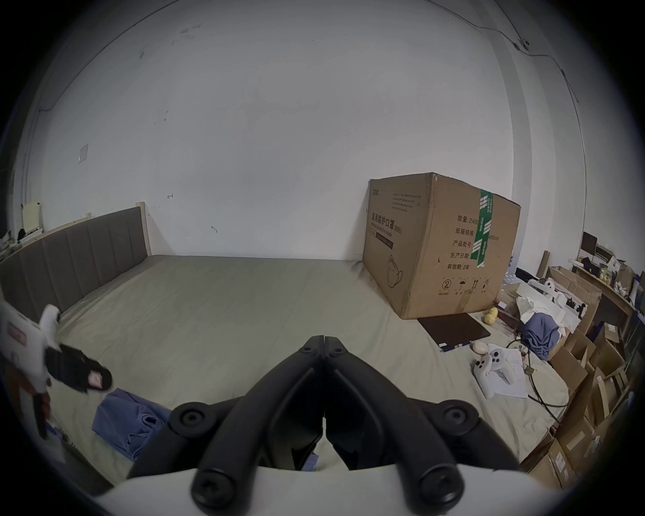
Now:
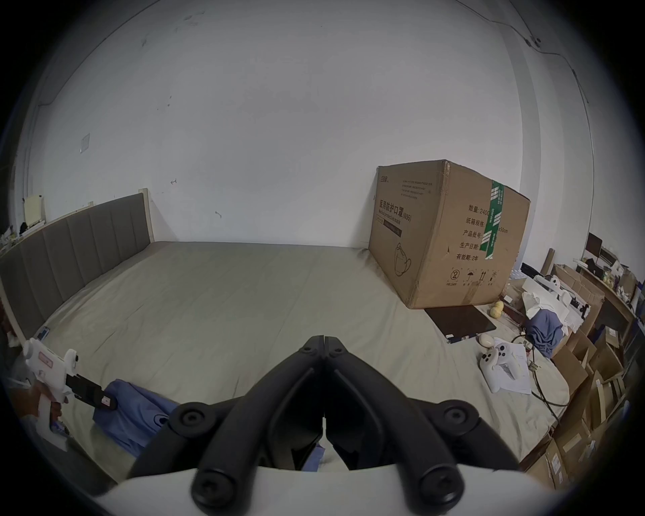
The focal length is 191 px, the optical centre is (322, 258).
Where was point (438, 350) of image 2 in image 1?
[431, 358]
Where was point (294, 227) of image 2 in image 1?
[289, 241]
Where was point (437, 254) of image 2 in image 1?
[428, 265]
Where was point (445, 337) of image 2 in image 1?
[438, 345]
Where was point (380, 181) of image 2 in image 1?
[372, 194]
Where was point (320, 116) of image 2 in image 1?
[313, 131]
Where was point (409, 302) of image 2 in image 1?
[402, 313]
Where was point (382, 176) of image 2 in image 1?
[374, 189]
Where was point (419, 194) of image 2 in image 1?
[409, 206]
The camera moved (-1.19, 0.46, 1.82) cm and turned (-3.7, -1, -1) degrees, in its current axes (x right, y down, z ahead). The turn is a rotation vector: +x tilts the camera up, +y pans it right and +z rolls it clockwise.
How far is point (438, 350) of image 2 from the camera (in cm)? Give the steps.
In image 1: (431, 358)
Lens distortion: too large to triangulate
Estimated depth ≈ 42.3 cm
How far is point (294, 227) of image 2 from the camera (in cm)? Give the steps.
In image 1: (289, 241)
Lens distortion: small
Corrected for the turn = (289, 241) rotated by (3.7, 1, 1) degrees = (293, 228)
Disparity in x = 293 − 294 = -1 px, too small to triangulate
Estimated depth ≈ 109.5 cm
